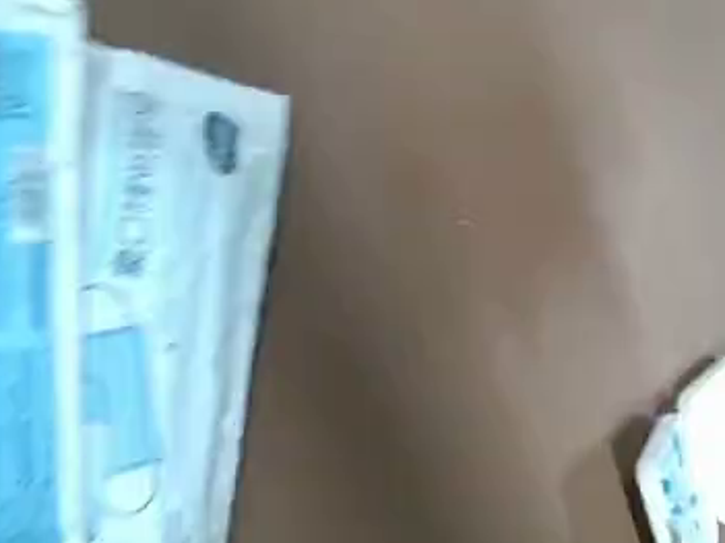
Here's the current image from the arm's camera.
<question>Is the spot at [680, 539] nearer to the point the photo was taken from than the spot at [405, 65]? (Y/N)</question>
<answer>N.</answer>
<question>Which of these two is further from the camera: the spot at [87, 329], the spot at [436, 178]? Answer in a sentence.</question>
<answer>The spot at [436, 178] is the more distant one.</answer>
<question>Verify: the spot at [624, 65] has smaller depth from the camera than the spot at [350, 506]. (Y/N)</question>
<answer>N.</answer>
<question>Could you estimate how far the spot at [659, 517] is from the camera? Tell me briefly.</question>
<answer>Roughly 48.5 cm from the viewpoint.</answer>
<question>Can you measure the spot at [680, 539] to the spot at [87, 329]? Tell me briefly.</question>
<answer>About 39.5 cm apart.</answer>
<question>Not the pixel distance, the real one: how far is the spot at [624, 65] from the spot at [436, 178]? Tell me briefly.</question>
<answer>Just about 17.1 cm.</answer>
